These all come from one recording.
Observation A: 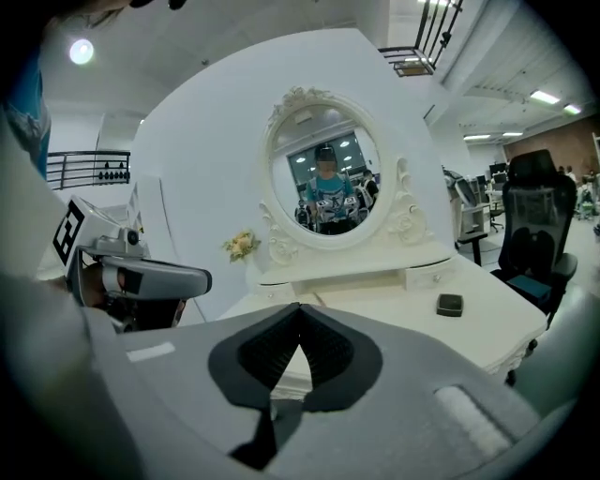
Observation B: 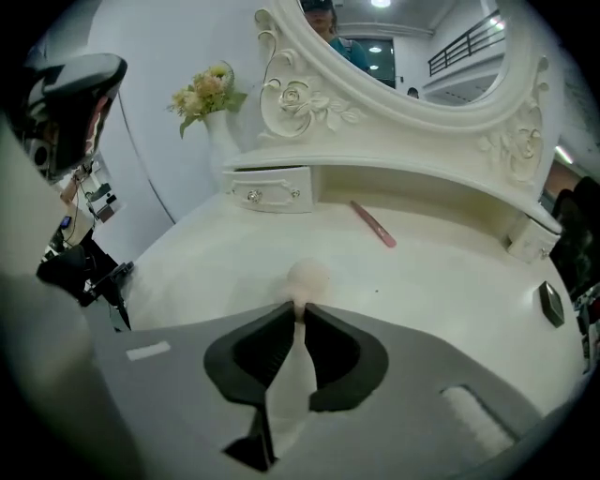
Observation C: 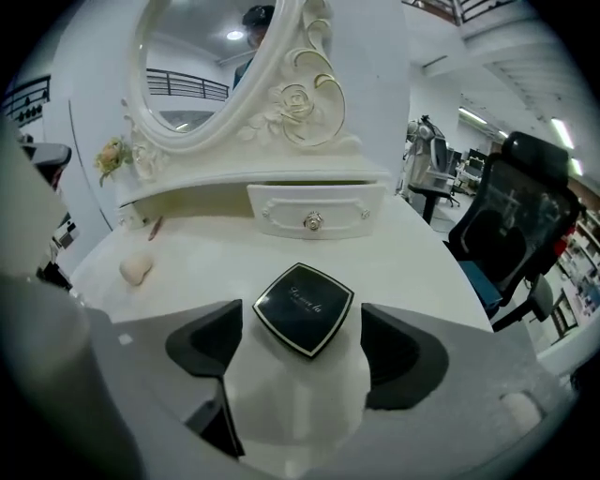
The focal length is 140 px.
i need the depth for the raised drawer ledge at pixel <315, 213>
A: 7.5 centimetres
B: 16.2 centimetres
B
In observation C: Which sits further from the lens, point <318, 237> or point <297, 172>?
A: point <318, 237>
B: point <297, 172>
A
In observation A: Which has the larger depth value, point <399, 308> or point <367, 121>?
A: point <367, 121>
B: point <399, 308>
A
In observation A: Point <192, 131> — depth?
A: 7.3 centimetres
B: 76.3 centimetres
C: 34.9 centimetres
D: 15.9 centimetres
B
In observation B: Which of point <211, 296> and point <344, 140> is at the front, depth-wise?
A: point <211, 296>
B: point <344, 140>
A
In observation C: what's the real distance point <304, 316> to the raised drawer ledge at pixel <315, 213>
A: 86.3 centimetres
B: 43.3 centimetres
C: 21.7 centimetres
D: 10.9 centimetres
D
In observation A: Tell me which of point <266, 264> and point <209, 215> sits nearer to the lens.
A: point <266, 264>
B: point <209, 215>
A
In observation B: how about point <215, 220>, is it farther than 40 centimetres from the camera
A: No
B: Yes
A
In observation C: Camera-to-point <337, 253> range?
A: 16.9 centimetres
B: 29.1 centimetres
A
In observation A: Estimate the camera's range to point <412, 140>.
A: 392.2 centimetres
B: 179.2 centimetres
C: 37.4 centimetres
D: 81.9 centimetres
C
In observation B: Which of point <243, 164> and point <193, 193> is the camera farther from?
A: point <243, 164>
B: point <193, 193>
B
